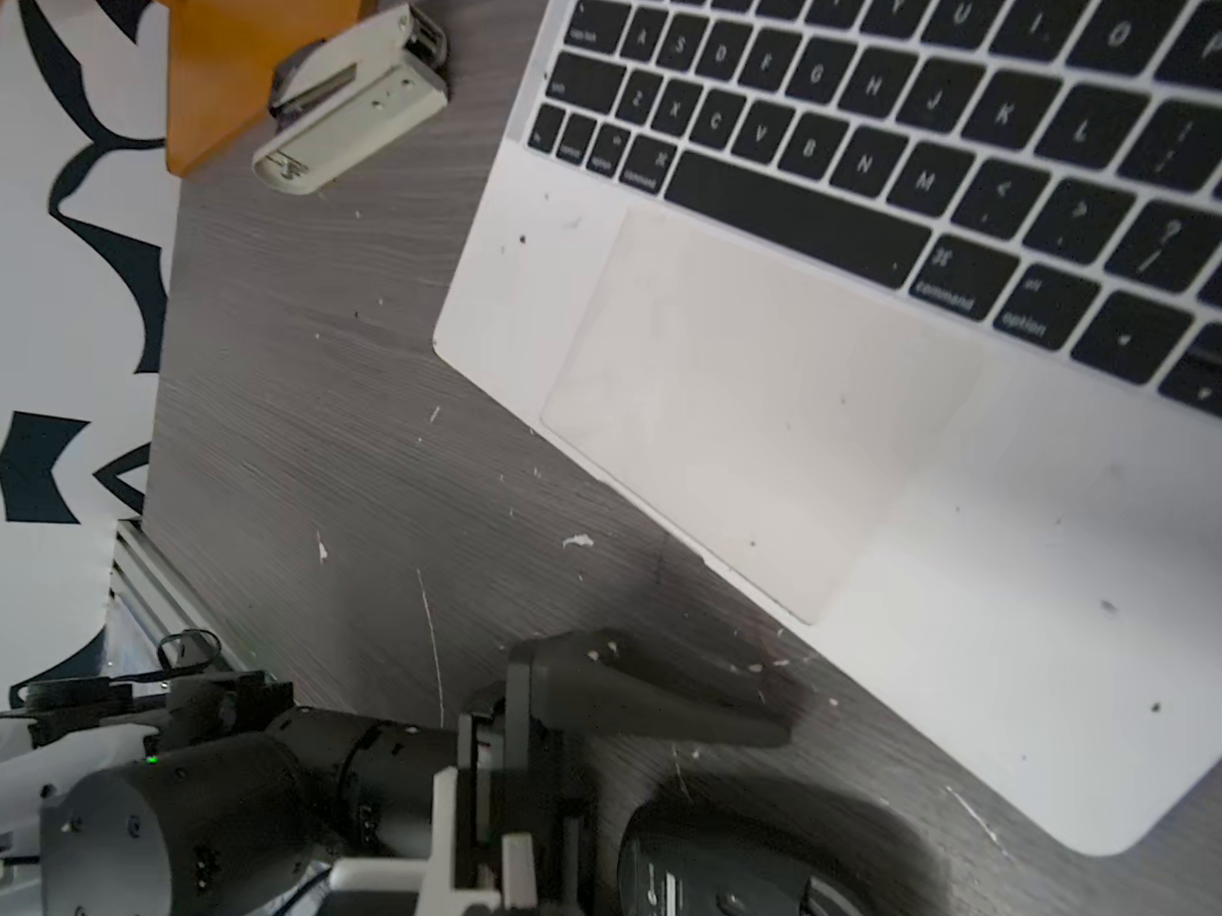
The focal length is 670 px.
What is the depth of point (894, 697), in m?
0.193
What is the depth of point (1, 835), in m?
0.225
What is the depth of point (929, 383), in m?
0.189
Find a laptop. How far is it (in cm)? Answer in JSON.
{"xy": [1003, 281], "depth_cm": 17.8}
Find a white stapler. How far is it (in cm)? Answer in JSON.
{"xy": [355, 86], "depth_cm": 33.9}
